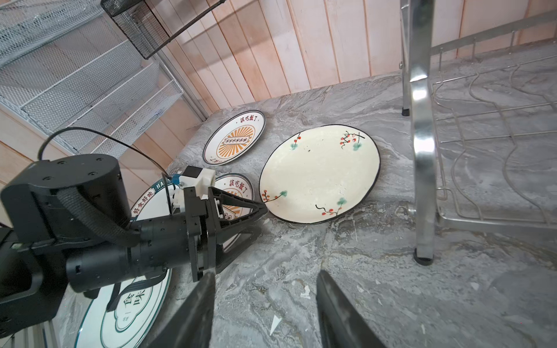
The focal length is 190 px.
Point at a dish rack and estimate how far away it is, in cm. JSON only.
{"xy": [484, 112], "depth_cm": 26.4}
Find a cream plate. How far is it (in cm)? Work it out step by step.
Pixel: (320, 173)
Endpoints: (260, 195), (378, 152)
Apparent span = sqrt((378 - 260)**2 + (195 - 152)**2) = 126 px
True span ~ 19.3 cm
Distance from the camera = focal length * true span / apparent span = 190 * 19.3 / 126 = 29.1 cm
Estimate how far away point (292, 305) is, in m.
0.229
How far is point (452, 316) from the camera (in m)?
0.168
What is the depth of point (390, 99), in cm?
36.4
